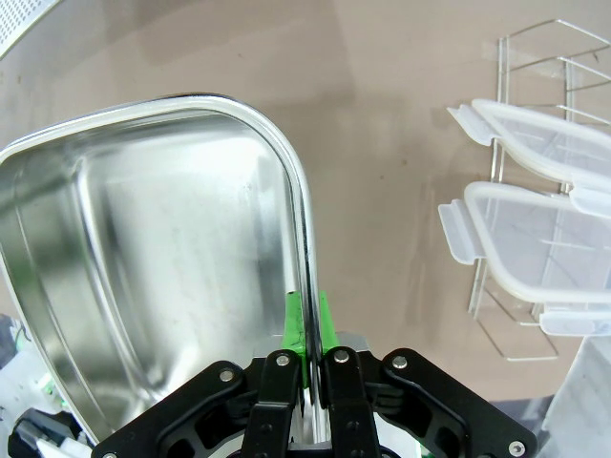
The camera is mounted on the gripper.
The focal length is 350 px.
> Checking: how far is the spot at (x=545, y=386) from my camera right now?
Roughly 0.378 m.
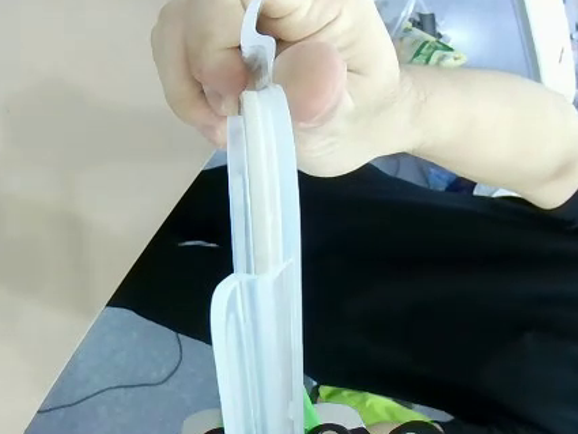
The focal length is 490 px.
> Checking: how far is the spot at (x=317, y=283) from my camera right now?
Roughly 0.614 m.
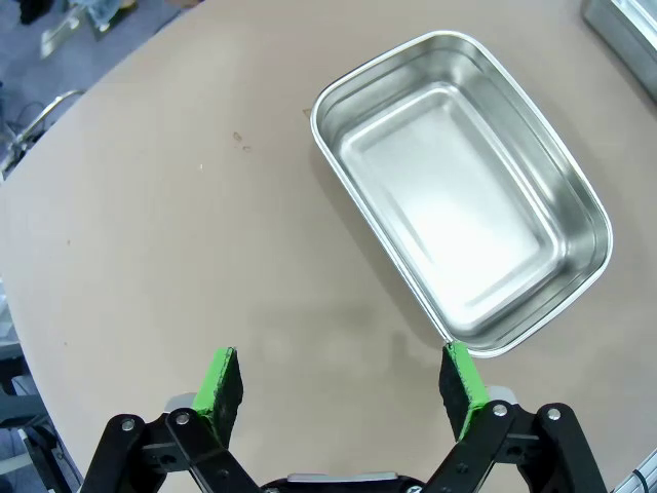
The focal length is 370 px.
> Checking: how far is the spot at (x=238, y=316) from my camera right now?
Roughly 0.260 m.
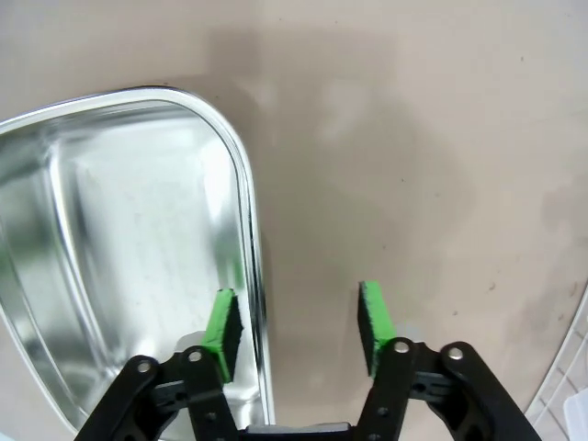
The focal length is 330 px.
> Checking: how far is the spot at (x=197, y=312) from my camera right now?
Roughly 0.169 m.
